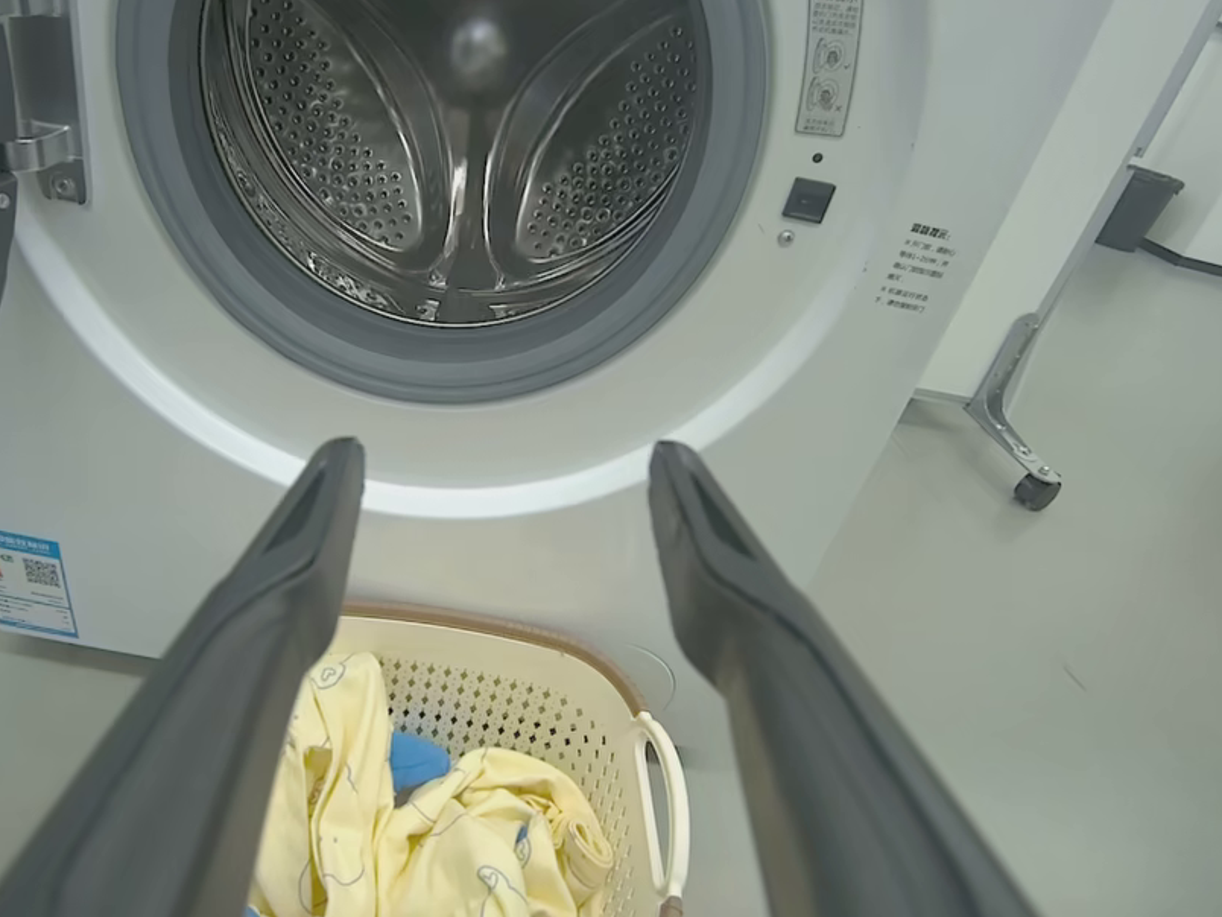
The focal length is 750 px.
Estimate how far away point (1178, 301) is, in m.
2.261
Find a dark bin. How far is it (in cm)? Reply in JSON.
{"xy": [1161, 190], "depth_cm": 284.0}
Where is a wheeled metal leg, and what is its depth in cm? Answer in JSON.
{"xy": [1040, 482], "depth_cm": 105.5}
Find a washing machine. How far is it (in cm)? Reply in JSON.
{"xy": [473, 145], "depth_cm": 41.5}
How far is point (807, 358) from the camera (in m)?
0.412
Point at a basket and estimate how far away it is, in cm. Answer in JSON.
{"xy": [499, 685], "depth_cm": 53.5}
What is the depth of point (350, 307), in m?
0.453
